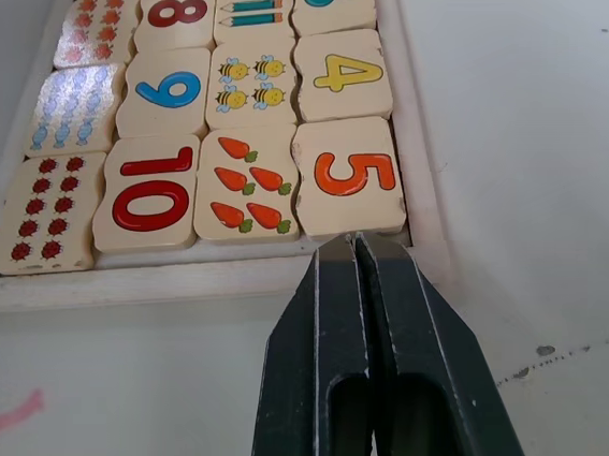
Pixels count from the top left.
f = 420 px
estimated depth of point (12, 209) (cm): 12
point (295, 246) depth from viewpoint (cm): 11
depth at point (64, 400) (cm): 10
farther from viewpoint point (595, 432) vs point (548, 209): point (548, 209)
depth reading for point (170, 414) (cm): 10
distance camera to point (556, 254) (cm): 10
